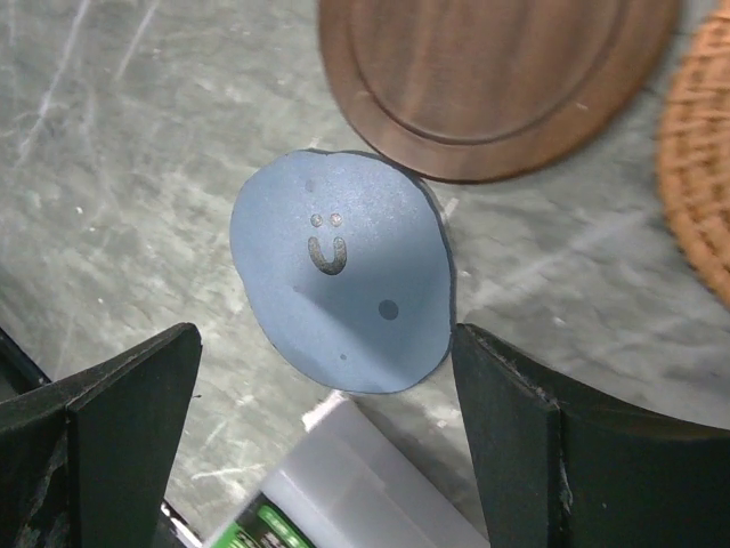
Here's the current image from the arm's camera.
How far from the camera would you say point (124, 367) is? Tell me briefly.
Answer: The camera is 4.1 inches from point (124, 367).
Which is the more faraway one, point (528, 496) or the ringed dark wooden coaster located at (491, 67)? Tell me briefly.
Answer: The ringed dark wooden coaster located at (491, 67) is more distant.
Which is farther out, the smooth light-blue coaster located at (342, 274) or the marbled desk located at (22, 148)? Tell me briefly.
Answer: It would be the marbled desk.
camera to point (254, 57) longer than camera to point (88, 327)? Yes or no?
Answer: no
i need the depth for point (614, 37)
Tell me briefly.
Answer: Roughly 4.4 inches from the viewpoint.
